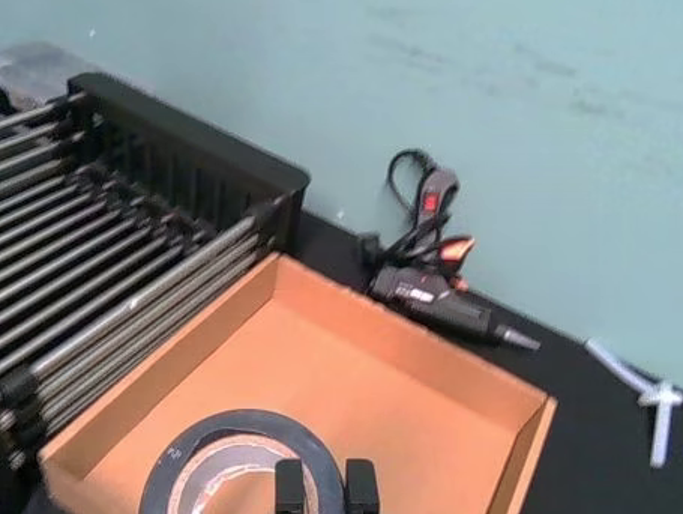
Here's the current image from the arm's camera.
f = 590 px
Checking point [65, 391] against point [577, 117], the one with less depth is point [65, 391].
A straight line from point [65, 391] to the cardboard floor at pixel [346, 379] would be 17.2 cm long.
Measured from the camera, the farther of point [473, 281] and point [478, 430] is point [473, 281].
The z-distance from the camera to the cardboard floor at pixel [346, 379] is 37.8 cm.
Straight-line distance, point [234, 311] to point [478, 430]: 17.0 cm.
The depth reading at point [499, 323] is 41.9 cm.
